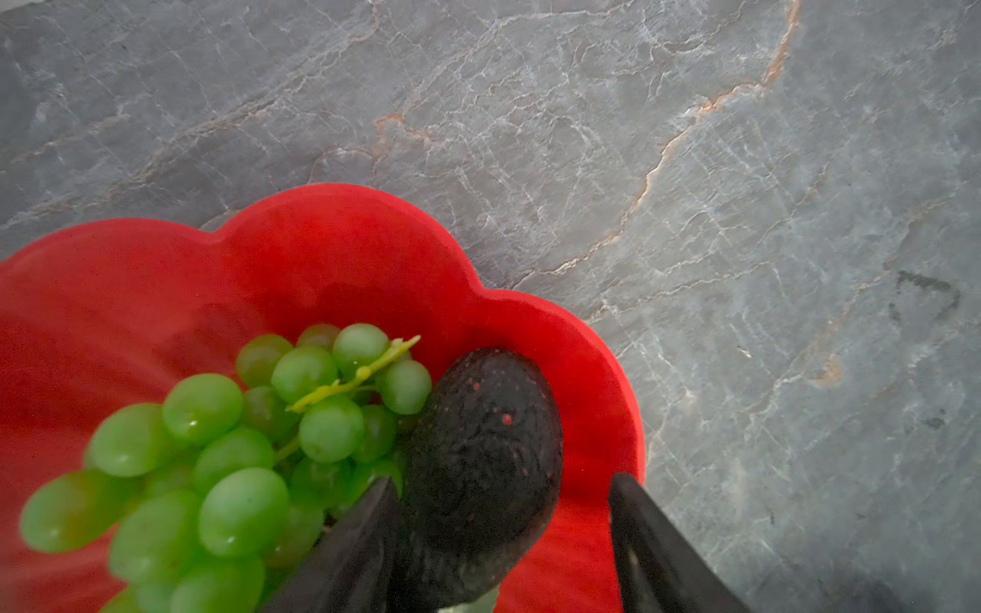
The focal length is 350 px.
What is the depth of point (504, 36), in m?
0.185
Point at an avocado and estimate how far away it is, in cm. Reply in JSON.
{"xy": [485, 443], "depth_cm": 8.7}
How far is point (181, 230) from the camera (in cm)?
10.9
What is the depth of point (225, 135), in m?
0.163
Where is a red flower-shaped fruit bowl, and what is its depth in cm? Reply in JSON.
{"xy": [134, 303], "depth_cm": 11.9}
